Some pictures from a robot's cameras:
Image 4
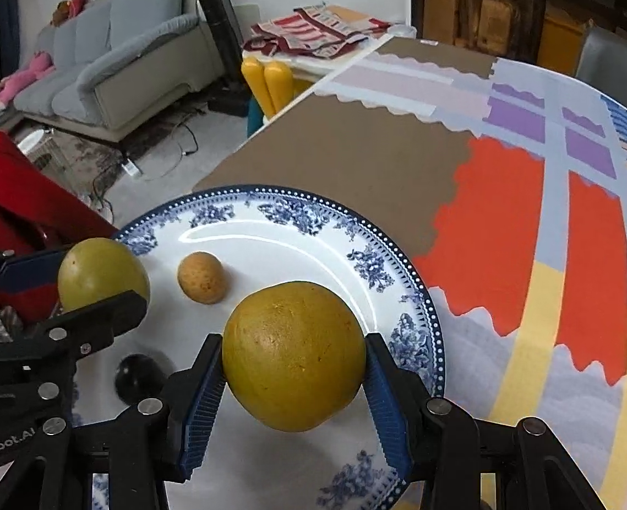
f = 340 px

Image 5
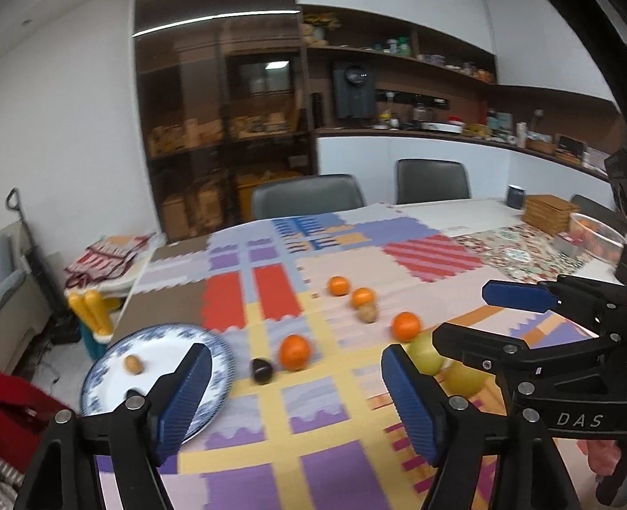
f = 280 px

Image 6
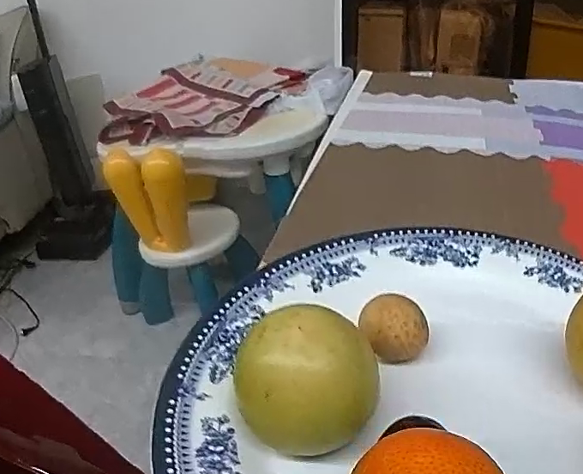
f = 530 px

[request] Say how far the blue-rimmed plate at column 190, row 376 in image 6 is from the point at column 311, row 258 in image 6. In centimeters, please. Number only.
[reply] 8.7
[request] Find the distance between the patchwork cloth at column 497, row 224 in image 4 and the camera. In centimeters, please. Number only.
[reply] 20.1
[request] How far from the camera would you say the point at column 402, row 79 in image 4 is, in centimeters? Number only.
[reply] 33.6
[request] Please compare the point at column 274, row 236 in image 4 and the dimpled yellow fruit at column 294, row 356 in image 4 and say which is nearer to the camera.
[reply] dimpled yellow fruit at column 294, row 356 in image 4
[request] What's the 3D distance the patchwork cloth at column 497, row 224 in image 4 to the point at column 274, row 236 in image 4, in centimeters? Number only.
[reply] 14.6
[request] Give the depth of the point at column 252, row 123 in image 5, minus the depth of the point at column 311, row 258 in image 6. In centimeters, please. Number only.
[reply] 110.3
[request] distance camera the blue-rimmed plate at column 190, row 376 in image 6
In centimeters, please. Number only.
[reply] 19.3
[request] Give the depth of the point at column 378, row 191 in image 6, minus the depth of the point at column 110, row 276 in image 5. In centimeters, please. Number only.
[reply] -72.9
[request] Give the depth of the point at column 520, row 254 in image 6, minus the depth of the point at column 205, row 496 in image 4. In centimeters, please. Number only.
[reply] 13.0
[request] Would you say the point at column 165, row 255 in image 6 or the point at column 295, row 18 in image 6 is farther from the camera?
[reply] point at column 295, row 18 in image 6
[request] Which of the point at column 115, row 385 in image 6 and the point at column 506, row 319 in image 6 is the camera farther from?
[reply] point at column 115, row 385 in image 6
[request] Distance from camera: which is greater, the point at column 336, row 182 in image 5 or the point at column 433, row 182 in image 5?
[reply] point at column 433, row 182 in image 5
